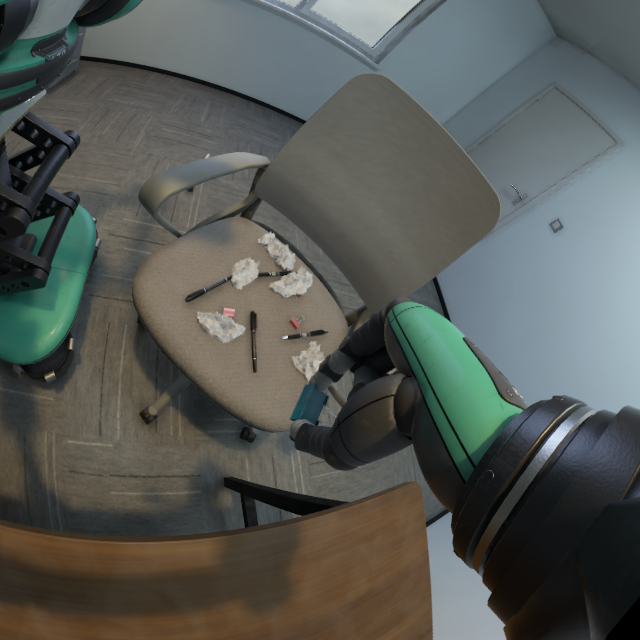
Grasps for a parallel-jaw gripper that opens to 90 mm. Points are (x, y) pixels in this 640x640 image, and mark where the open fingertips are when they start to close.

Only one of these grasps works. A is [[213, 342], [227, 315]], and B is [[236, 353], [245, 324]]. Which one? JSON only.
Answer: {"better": "A", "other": "slips"}

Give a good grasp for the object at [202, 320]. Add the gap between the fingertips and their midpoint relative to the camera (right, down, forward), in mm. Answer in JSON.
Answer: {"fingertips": [[202, 339], [232, 314]], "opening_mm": 90, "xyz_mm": [-208, 14, 560]}

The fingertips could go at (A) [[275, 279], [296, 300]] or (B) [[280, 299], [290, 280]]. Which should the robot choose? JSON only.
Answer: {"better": "A", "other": "slips"}

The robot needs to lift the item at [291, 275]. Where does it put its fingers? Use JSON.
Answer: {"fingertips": [[293, 270], [302, 297]]}

